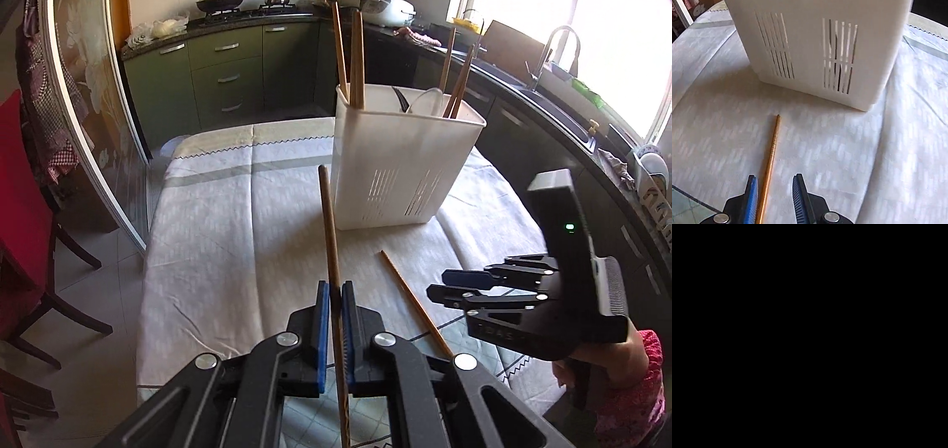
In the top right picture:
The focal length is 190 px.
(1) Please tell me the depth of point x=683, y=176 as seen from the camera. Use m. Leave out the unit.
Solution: 0.16
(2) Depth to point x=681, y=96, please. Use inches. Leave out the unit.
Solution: 8
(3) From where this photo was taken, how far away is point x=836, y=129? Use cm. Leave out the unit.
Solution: 18
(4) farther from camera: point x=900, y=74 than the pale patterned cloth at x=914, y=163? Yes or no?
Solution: Yes.
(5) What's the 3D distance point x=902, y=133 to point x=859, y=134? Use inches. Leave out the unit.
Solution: 2
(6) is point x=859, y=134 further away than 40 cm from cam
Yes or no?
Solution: No.
